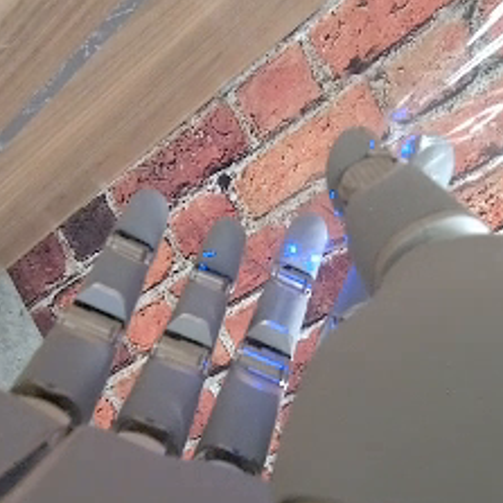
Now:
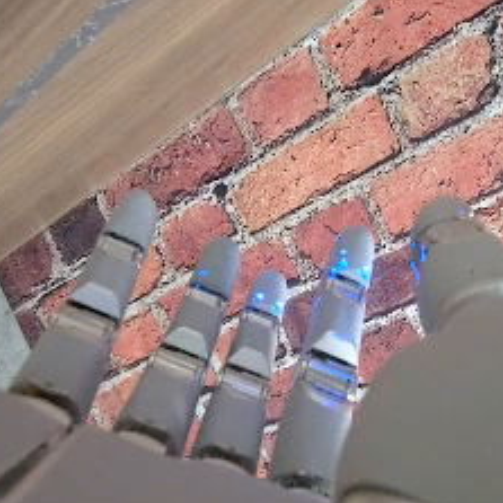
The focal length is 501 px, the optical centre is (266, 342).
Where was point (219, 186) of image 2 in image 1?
[222, 176]
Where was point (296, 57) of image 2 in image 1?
[287, 51]
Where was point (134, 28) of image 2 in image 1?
[135, 35]
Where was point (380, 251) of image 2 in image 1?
hidden
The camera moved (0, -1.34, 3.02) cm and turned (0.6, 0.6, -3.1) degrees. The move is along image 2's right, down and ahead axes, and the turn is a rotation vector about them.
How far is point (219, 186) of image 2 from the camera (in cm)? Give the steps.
Same point in image 1: (222, 176)
Lens distortion: small, but non-square pixels can throw off triangulation
Depth by eye: about 56.5 cm
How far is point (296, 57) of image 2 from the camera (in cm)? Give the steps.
Same point in image 1: (287, 51)
Lens distortion: small, but non-square pixels can throw off triangulation
Depth by eye: about 49.9 cm
